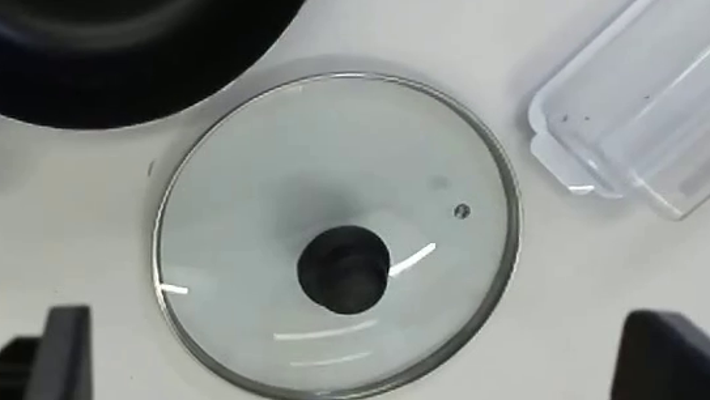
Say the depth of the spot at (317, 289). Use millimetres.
621 mm or so.
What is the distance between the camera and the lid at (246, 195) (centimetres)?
The camera is 63.0 cm from the lid at (246, 195).
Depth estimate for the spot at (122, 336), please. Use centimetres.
Around 65.5 cm.
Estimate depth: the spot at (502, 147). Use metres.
It's 0.655 m away.
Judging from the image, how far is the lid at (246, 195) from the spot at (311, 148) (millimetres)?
The distance is about 52 mm.
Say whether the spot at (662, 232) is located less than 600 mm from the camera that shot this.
No.
